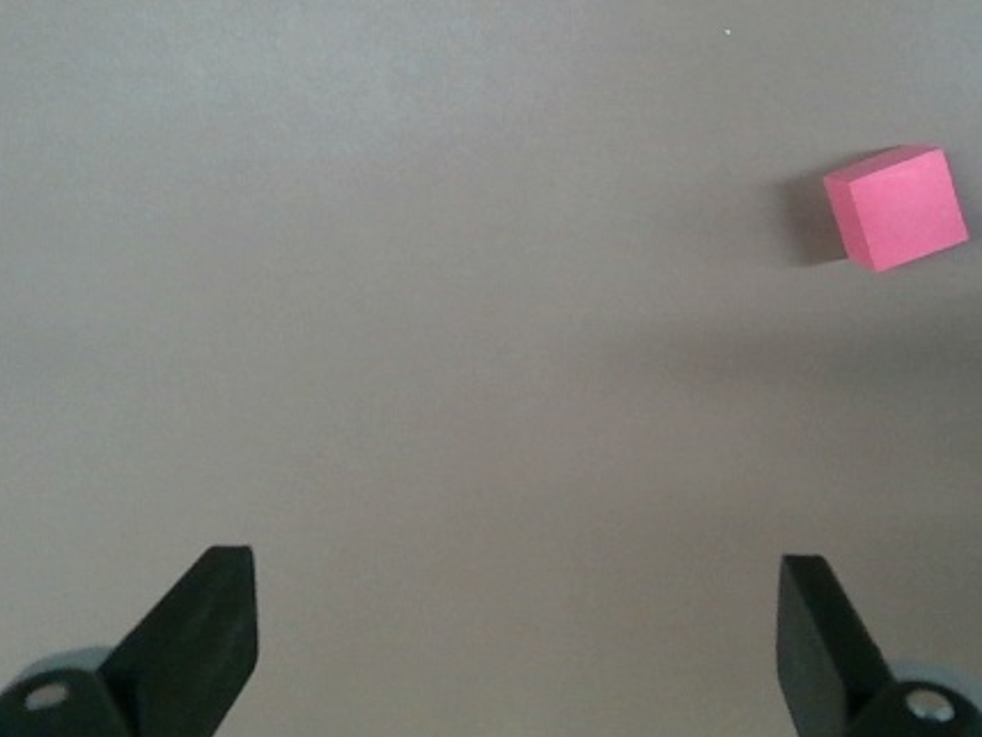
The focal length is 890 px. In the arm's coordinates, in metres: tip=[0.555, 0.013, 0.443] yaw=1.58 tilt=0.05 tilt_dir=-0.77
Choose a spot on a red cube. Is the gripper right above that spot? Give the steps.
Red cube: pixel (895, 210)
Where the gripper would land: (583, 278)
Gap right in the picture ~ 0.191 m
Gap up in the picture ~ 0.047 m
Picture right, in the arm's axes = (cos(yaw), sin(yaw)) = (cos(1.58), sin(1.58)) = (-0.009, 1.000)
Picture up, in the arm's axes = (-sin(yaw), cos(yaw)) = (-1.000, -0.009)
Move = gap right * picture right + gap up * picture up = 0.191 * (-0.009, 1.000) + 0.047 * (-1.000, -0.009) = (-0.049, 0.191) m
Goal = tip + move = (0.555, 0.013) + (-0.049, 0.191) = (0.506, 0.204) m
Distance to move = sqrt((-0.049)**2 + 0.191**2) = 0.197 m
Lined up (within 0.02 m)? 0.197 >= 0.02, so no
